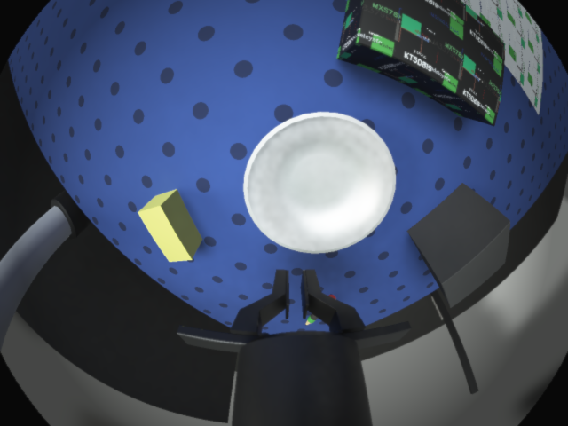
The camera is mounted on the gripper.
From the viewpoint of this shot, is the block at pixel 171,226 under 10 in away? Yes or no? Yes.
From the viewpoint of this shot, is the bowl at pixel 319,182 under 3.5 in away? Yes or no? No.
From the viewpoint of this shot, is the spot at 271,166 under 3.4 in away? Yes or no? No.
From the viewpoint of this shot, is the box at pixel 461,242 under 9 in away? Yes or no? Yes.
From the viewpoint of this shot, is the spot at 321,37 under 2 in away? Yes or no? No.
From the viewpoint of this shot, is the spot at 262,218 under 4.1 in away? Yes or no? No.
